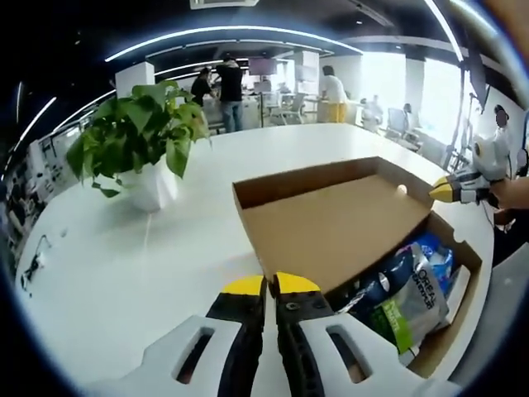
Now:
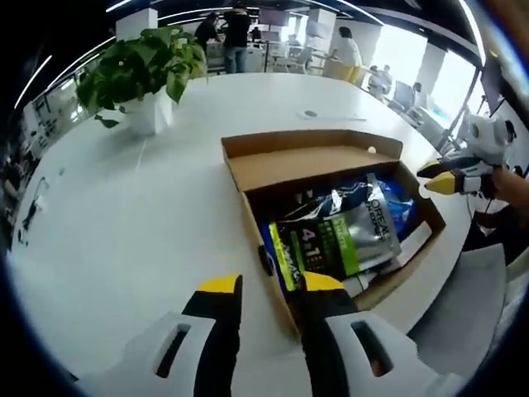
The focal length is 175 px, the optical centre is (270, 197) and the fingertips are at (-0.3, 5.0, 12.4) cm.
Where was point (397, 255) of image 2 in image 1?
[446, 314]
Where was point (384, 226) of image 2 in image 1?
[432, 293]
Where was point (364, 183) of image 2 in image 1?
[408, 255]
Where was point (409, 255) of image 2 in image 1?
[455, 308]
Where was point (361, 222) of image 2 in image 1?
[410, 298]
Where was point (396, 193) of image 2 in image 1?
[435, 250]
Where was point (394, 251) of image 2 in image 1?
[443, 313]
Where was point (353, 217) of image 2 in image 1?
[403, 296]
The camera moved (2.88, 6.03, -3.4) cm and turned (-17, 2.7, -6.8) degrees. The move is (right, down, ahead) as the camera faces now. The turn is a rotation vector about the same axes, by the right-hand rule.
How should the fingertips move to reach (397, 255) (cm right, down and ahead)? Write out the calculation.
Match in image 1: (446, 314)
Lens distortion: too large to triangulate
Depth by eye ~ 17.1 cm
Right of the camera ~ 16.3 cm
Down from the camera ~ 7.4 cm
From the fingertips = (right, down, depth) - fingertips = (16.3, 7.4, 17.1) - (-0.3, 5.0, 12.4) = (16.6, 2.4, 4.7) cm
If I closed now, would that point be between the fingertips? no
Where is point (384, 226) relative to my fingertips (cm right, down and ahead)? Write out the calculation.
Match in image 1: (432, 293)
Lens distortion: too large to triangulate
Depth by eye ~ 19.0 cm
Right of the camera ~ 14.8 cm
Down from the camera ~ 3.8 cm
From the fingertips = (right, down, depth) - fingertips = (14.8, 3.8, 19.0) - (-0.3, 5.0, 12.4) = (15.1, -1.2, 6.6) cm
If I closed now, would that point be between the fingertips? no
